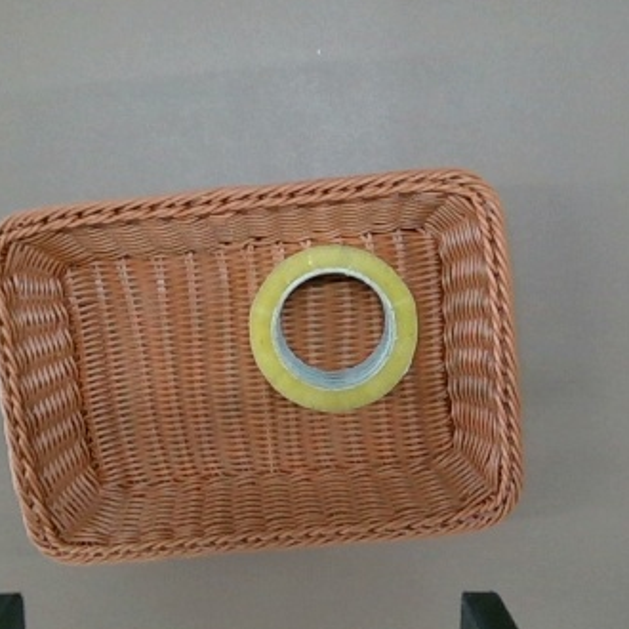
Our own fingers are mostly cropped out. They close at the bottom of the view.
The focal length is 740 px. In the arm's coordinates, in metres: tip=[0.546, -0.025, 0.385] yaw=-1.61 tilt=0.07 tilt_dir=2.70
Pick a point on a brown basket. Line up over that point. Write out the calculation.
Brown basket: at (157, 446)
Where the gripper would land: (292, 335)
Error right in the picture ≈ -0.104 m
Error up in the picture ≈ -0.082 m
Picture right, in the arm's axes = (cos(yaw), sin(yaw)) = (cos(-1.61), sin(-1.61)) = (-0.039, -0.999)
Picture up, in the arm's axes = (-sin(yaw), cos(yaw)) = (0.999, -0.039)
Move = error right × picture right + error up × picture up = -0.104 × (-0.039, -0.999) + (-0.082) × (0.999, -0.039) = (-0.078, 0.107) m
Goal = tip + move = (0.546, -0.025) + (-0.078, 0.107) = (0.468, 0.082) m
Length of the move = √((-0.078)² + 0.107²) = 0.132 m
Lined up to begin with (within 0.02 m)? 0.132 ≥ 0.02, so no
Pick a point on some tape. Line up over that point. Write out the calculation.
Tape: at (321, 389)
Where the gripper would land: (292, 335)
Error right in the picture ≈ 0.020 m
Error up in the picture ≈ -0.027 m
Picture right, in the arm's axes = (cos(yaw), sin(yaw)) = (cos(-1.61), sin(-1.61)) = (-0.039, -0.999)
Picture up, in the arm's axes = (-sin(yaw), cos(yaw)) = (0.999, -0.039)
Move = error right × picture right + error up × picture up = 0.020 × (-0.039, -0.999) + (-0.027) × (0.999, -0.039) = (-0.028, -0.019) m
Goal = tip + move = (0.546, -0.025) + (-0.028, -0.019) = (0.518, -0.044) m
Length of the move = √((-0.028)² + (-0.019)²) = 0.034 m
Lined up to begin with (within 0.02 m)? 0.034 ≥ 0.02, so no
